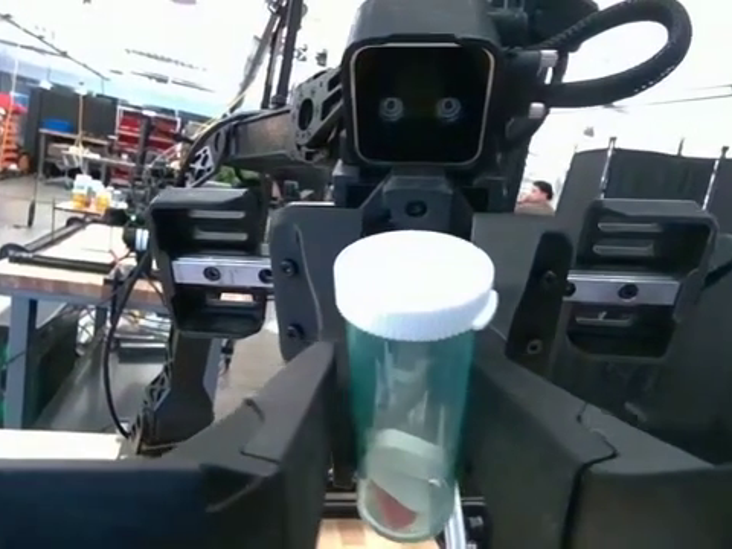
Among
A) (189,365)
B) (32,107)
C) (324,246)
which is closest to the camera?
(324,246)

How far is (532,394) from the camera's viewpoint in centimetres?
7.9

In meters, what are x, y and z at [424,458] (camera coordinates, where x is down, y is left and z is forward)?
(0.035, -0.011, 0.094)

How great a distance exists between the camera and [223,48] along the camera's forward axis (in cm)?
491.9

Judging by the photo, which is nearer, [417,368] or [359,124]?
[417,368]

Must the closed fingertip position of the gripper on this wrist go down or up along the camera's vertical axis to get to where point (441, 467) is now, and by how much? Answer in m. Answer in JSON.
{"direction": "down", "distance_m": 0.018}

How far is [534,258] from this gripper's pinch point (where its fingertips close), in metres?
0.077

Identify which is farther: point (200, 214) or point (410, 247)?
point (200, 214)

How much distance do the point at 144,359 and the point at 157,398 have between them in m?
2.128

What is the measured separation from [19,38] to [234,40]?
7.144 ft

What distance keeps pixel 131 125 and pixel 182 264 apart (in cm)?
565.2

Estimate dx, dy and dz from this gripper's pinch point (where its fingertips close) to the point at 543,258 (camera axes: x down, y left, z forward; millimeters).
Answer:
(-25, -51, 57)

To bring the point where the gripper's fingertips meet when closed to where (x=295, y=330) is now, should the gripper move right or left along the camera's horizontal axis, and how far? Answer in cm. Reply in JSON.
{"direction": "left", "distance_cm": 3.4}

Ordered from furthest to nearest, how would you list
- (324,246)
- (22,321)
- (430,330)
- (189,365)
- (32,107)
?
(32,107), (22,321), (189,365), (324,246), (430,330)

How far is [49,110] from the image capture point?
16.662 feet

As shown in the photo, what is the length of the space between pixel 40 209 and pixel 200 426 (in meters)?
5.806

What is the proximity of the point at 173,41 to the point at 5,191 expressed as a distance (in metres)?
2.415

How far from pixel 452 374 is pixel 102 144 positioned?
5.936 meters

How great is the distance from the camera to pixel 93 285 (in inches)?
58.90

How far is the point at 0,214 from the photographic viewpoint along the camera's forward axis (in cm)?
513.2

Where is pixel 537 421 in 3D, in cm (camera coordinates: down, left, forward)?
(2.1, -2.5, 7.1)

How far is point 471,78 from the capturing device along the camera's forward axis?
6.96 inches

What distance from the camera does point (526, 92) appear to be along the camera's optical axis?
0.182 m

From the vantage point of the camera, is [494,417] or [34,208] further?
[34,208]

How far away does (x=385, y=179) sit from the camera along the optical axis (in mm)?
193

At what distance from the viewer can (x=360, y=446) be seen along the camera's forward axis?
98 mm

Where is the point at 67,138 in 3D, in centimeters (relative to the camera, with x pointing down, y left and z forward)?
(-143.8, 314.2, 513.9)
